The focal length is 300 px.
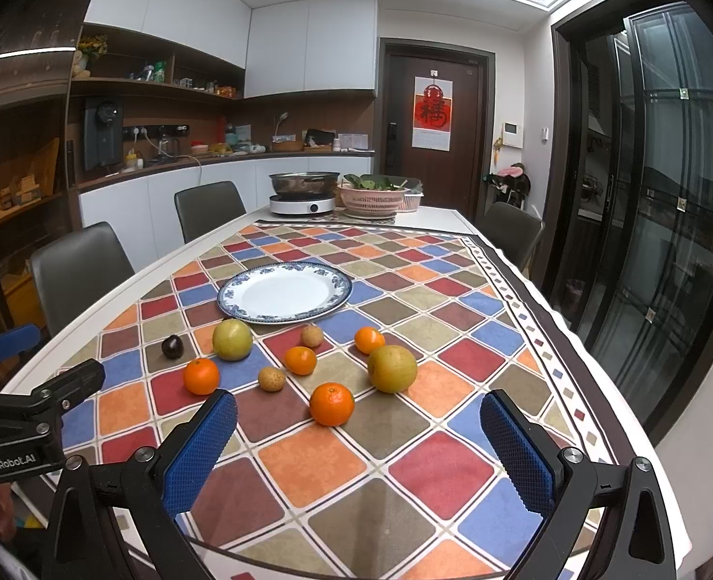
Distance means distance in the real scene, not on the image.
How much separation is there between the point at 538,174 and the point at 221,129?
8.421 feet

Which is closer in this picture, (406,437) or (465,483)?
(465,483)

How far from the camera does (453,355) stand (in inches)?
13.47

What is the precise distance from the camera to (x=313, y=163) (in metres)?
2.043

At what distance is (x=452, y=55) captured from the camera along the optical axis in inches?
74.14

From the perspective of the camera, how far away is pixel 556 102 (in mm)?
1341

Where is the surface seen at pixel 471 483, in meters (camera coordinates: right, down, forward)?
(0.092, 0.154, 0.187)

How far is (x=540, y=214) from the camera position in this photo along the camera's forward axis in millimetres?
1763

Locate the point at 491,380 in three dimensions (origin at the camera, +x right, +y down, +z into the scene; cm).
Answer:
(15.4, 10.1, 30.2)

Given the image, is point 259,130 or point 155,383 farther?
point 259,130

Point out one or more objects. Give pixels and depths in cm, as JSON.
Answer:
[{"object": "empty blue-rimmed white plate", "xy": [285, 309], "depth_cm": 42.5}]

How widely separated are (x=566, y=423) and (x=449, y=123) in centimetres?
258.5

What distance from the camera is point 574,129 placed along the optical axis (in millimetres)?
1350

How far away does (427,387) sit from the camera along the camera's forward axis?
11.55 inches

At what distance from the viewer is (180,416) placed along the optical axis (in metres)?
0.234

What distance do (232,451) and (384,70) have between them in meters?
2.579

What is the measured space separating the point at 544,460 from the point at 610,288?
62.85 inches

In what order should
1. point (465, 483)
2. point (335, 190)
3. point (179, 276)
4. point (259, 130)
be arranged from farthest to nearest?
point (259, 130), point (335, 190), point (179, 276), point (465, 483)
